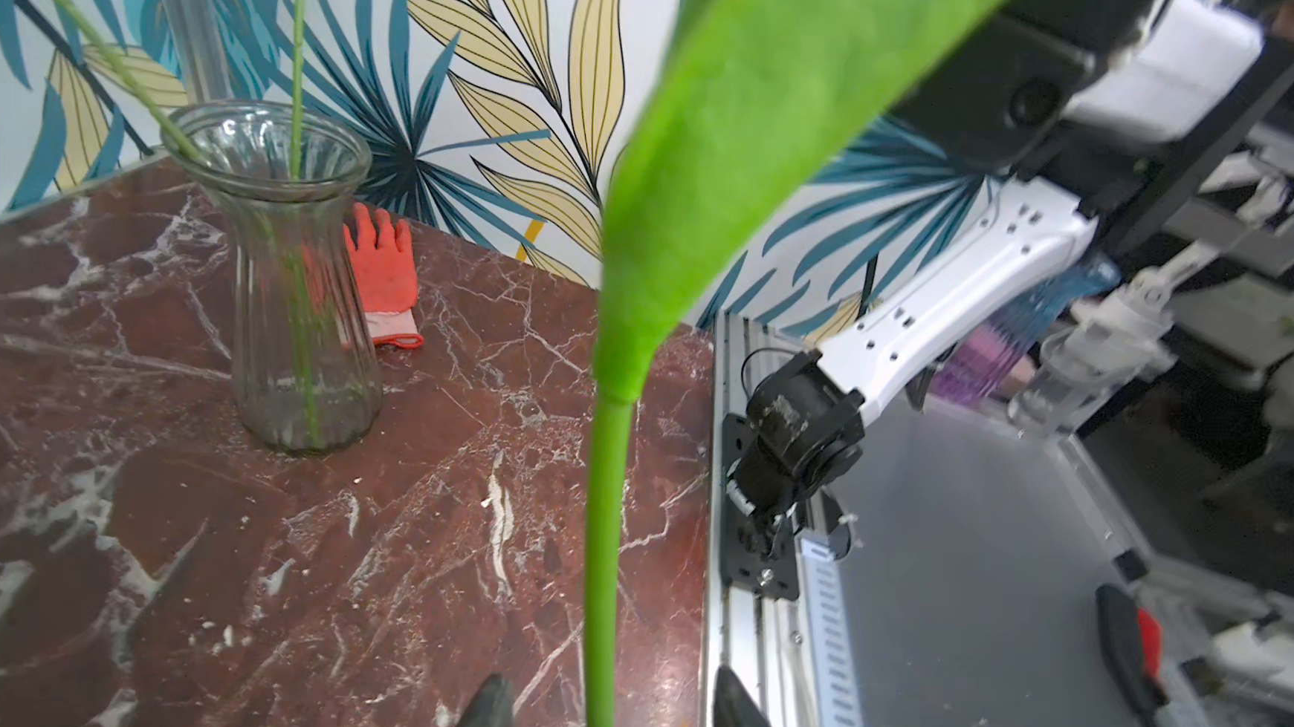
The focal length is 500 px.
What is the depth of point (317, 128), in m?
0.316
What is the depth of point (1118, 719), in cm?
45.1
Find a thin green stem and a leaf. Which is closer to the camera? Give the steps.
Thin green stem: at (597, 553), depth ≈ 7.0 cm
Leaf: at (597, 62), depth ≈ 57.1 cm
Comparison: 7.0 < 57.1
Closer to the camera: thin green stem
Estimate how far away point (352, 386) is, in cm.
38.7
